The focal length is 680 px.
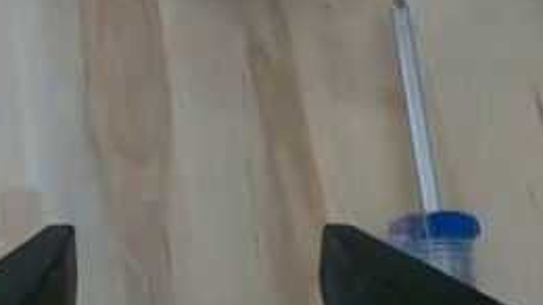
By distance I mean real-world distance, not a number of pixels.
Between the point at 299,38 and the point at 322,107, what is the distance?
27 millimetres

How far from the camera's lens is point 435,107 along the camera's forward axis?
24.1 cm

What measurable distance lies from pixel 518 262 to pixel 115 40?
14.9 cm

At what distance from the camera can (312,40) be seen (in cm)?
24.3

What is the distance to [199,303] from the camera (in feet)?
0.677

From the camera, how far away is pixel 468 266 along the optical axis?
0.210 m

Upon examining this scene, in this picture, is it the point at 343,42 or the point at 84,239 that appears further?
the point at 343,42

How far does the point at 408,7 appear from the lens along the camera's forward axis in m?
0.253

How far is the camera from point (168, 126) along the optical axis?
0.224m

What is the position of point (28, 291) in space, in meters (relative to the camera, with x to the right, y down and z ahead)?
(-0.028, 0.016, 0.075)

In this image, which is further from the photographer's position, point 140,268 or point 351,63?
point 351,63

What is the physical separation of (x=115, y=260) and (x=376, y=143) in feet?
0.308

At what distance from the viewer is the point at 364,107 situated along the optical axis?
23.7 cm

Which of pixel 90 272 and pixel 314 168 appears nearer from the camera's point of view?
pixel 90 272

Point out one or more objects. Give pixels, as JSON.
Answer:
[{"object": "clear-handled screwdriver", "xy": [425, 176]}]

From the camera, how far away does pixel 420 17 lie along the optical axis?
9.93 inches

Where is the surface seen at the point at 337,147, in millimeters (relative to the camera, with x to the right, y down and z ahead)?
(20, -2, 230)
